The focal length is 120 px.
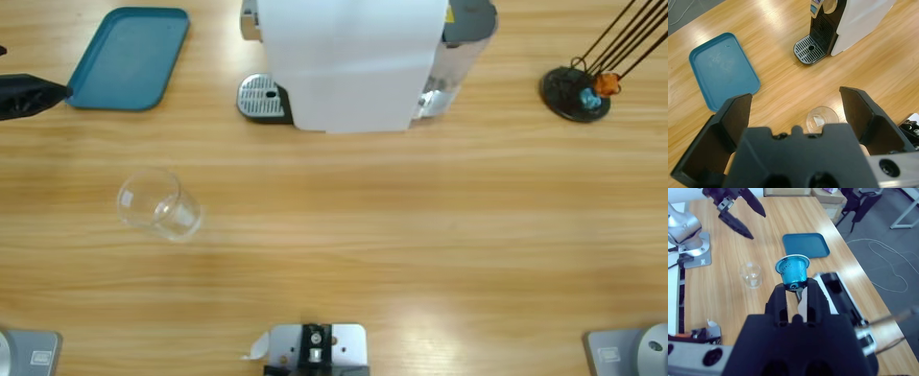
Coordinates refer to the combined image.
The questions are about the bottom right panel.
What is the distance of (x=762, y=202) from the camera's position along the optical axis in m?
0.72

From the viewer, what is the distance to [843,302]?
0.27m

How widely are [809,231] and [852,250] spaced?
1.41 meters

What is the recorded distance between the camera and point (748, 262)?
1.709 feet

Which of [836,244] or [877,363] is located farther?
[836,244]

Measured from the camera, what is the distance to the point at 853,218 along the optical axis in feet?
5.22

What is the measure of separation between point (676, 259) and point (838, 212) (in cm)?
150.9

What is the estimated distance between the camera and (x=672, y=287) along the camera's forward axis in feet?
1.36

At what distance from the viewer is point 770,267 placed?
1.734ft

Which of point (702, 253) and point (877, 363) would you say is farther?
point (702, 253)

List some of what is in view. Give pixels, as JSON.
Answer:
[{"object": "teal capsule", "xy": [792, 271]}]

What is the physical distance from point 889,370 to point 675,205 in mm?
1290

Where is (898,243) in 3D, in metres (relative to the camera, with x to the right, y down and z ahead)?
(1.940, -0.848, 2.170)

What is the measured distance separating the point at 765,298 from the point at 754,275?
107 mm

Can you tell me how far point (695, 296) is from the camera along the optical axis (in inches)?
16.51

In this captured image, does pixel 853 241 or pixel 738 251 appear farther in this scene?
pixel 853 241

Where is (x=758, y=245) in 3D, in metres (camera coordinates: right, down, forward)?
(-0.186, -0.205, 0.571)

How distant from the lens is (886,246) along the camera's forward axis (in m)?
2.04
